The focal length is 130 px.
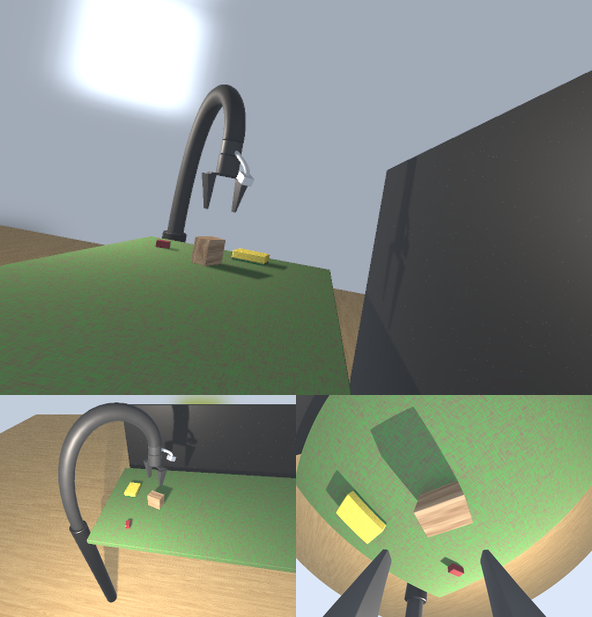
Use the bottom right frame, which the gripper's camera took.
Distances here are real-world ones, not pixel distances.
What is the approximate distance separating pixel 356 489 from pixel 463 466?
0.759 feet

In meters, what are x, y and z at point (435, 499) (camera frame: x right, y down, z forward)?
(-0.013, -0.010, 0.204)

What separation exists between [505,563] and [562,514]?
0.788ft

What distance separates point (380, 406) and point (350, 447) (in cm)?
10.2

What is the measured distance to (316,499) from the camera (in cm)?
25.3

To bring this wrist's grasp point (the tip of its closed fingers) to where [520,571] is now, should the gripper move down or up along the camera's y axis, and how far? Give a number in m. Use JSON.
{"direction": "down", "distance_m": 1.098}

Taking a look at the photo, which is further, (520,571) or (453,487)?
(520,571)

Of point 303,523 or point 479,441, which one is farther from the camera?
point 303,523

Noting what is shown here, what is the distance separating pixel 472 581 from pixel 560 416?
1.787 ft

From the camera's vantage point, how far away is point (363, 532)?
0.262 metres

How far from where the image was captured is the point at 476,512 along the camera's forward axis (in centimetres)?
28.0

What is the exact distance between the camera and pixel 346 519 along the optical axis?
0.247m

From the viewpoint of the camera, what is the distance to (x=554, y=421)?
0.611ft

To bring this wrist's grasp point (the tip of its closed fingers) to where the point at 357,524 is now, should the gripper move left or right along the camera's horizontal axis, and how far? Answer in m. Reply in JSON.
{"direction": "left", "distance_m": 0.185}

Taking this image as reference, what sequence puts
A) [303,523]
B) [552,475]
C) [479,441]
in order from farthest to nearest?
[303,523] → [552,475] → [479,441]

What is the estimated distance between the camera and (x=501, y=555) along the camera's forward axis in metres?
0.345

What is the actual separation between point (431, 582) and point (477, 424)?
1.477 feet

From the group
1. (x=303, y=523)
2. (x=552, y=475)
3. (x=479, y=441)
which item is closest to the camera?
(x=479, y=441)

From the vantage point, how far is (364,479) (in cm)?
24.0

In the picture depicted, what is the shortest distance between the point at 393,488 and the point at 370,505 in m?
0.073

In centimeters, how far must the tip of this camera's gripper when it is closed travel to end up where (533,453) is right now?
27.4

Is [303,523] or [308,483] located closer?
[308,483]

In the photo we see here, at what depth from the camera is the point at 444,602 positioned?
7.361 ft

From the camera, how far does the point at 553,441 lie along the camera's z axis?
20.7cm

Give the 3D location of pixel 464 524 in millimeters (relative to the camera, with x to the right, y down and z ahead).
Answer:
(33, 28, 204)

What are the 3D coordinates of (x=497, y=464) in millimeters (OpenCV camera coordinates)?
(102, -79, 236)

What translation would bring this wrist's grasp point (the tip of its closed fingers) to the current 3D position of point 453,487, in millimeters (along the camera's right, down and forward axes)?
(24, -82, 107)
